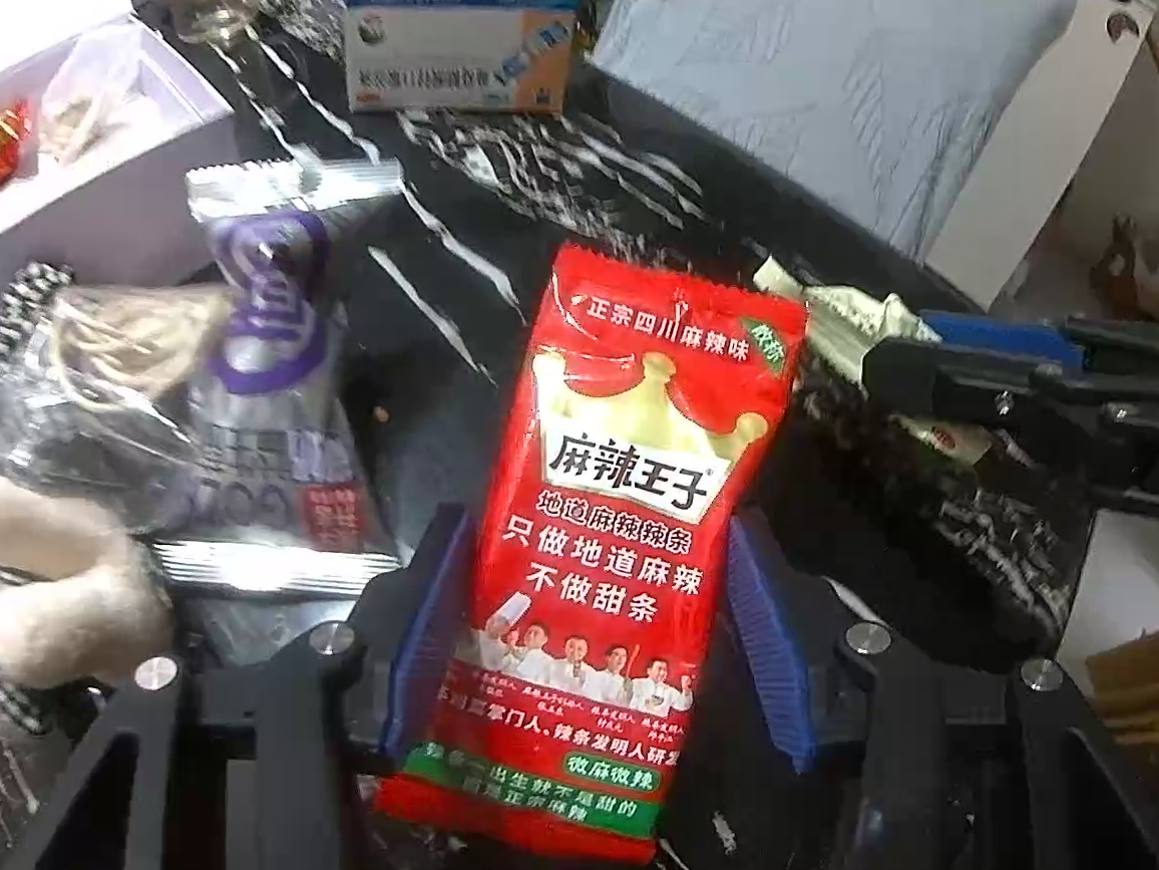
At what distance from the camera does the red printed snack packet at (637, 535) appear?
about 11.5 centimeters
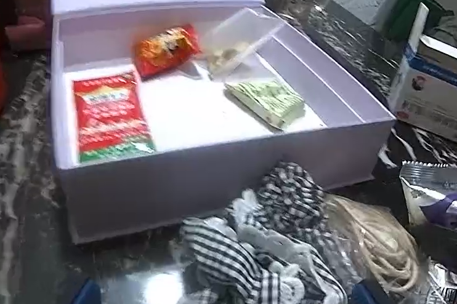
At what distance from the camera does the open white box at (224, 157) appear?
about 20.7 centimeters
